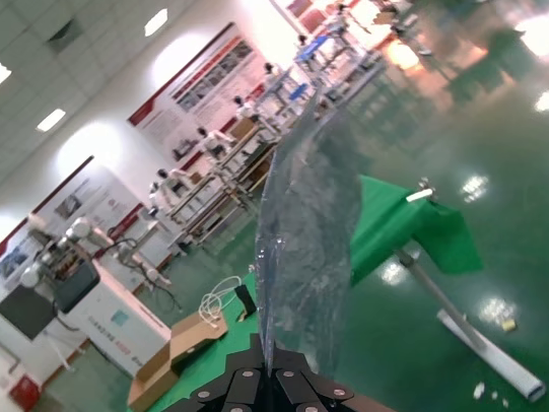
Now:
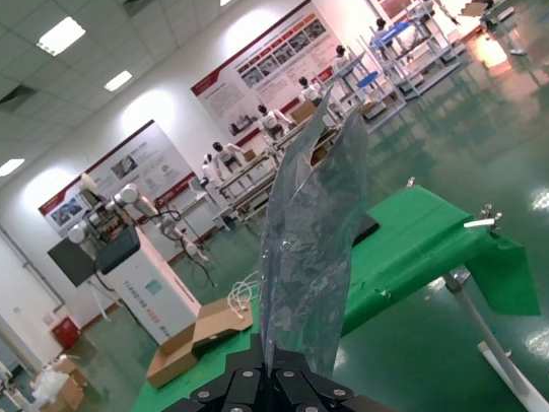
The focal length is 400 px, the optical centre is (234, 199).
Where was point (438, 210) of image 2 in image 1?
[382, 192]
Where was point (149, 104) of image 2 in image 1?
[87, 139]
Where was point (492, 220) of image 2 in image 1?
[430, 191]
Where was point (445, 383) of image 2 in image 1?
[415, 356]
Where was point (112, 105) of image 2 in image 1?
[47, 145]
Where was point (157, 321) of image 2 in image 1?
[128, 352]
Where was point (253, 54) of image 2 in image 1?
[185, 79]
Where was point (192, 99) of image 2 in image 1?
[130, 130]
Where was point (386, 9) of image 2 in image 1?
[305, 25]
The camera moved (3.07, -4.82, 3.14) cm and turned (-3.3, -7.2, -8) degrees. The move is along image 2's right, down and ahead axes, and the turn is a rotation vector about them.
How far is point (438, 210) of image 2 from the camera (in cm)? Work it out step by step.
Match in image 1: (382, 192)
Lens distortion: small
Corrected for the turn = (382, 192) rotated by (3.3, 7.2, 8) degrees = (443, 193)
Shift in y = 193 - 210 = -17 px
Pixels from centre = 193 - 199 = -6 px
Depth = (focal length × move down - pixels from centre × move ahead) / shift = (400 × (-4.82) - (-6) × 3.14) / (-17) = (-1928 - (-18.84)) / (-17) = -1909.16 / (-17) = 112.3 cm
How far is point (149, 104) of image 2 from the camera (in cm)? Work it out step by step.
Match in image 1: (87, 139)
Lens distortion: small
Corrected for the turn = (87, 139) rotated by (3.3, 7.2, 8) degrees = (151, 102)
Shift in x = 151 - 149 = 2 px, too small to triangulate
Estimated depth ≈ 942.2 cm
